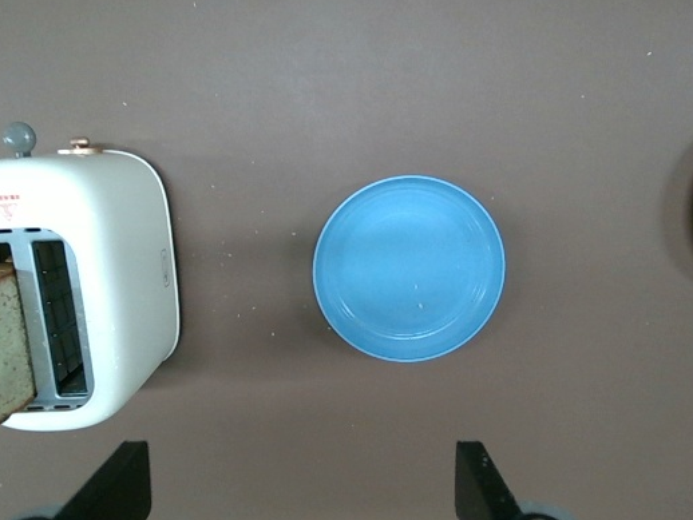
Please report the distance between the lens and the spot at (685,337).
58.5 centimeters

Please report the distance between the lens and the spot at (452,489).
62.2 centimeters

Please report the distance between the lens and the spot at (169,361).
58.1 centimeters

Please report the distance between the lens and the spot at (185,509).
62.4 centimeters

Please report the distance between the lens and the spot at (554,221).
55.3 centimeters

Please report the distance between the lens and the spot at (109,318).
40.6 centimeters

